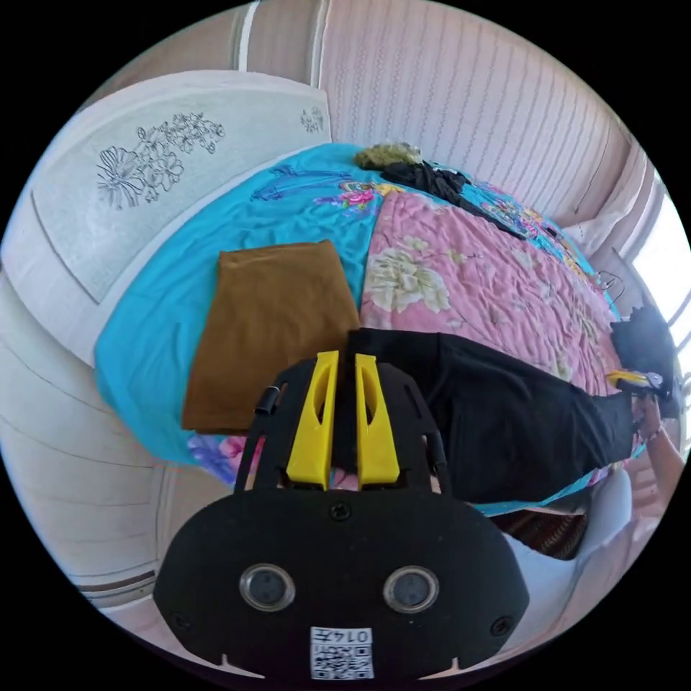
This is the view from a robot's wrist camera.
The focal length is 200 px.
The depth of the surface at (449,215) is 57.3 centimetres.
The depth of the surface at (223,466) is 25.6 centimetres.
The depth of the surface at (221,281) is 33.4 centimetres.
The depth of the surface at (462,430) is 25.8 centimetres.
